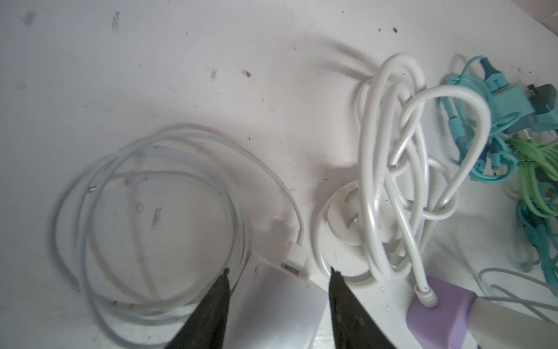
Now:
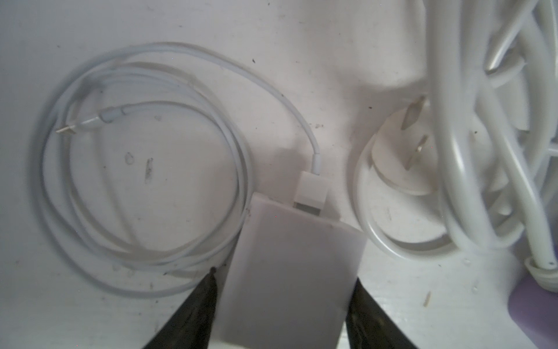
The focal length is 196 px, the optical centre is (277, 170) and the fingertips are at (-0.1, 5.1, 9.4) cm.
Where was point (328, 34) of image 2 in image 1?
[301, 127]
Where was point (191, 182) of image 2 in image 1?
[194, 233]
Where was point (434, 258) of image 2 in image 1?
[363, 287]
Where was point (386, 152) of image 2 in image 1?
[336, 215]
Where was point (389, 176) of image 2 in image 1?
[338, 232]
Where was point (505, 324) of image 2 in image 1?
[405, 333]
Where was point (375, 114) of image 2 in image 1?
[329, 184]
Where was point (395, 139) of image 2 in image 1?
[341, 207]
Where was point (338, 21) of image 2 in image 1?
[307, 119]
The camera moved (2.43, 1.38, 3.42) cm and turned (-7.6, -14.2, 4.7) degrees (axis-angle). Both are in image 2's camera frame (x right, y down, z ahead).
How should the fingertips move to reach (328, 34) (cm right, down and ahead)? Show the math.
Same point in image 1: (301, 127)
Lens distortion: small, but non-square pixels can throw off triangulation
Estimated depth ~ 10.4 cm
Right of the camera ~ 2.7 cm
Down from the camera ~ -6.7 cm
Offset = (right, down, depth) - fingertips = (2.7, -6.7, 10.4) - (-0.1, 5.1, 9.4) = (2.8, -11.8, 1.0) cm
Would the fingertips close on that exact spot? no
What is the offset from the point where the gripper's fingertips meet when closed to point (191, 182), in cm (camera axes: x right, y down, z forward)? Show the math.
Same point in image 1: (194, 233)
Lens distortion: small
Without the rotation = (194, 233) rotated by (7.6, 14.2, -4.7) degrees = (252, 206)
Disparity in x = 252 - 191 = 61 px
Pixels from centre = 252 - 277 = -25 px
Depth = (focal length * move right - pixels from centre * move ahead) / disparity = (196 * 2.43 - (-25) * 3.42) / 61 = (476.28 - (-85.5)) / 61 = 561.78 / 61 = 9.2 cm
Right of the camera = (x - centre x) * depth / focal length = (191 - 277) * 9.2 / 196 = -4.0 cm
Down from the camera = (y - centre y) * depth / focal length = (182 - 170) * 9.2 / 196 = 0.6 cm
Offset = (right, down, depth) - fingertips = (-4.0, 0.6, 9.2) - (-0.1, 5.1, 9.4) = (-3.9, -4.5, -0.2) cm
Would the fingertips close on that exact spot? no
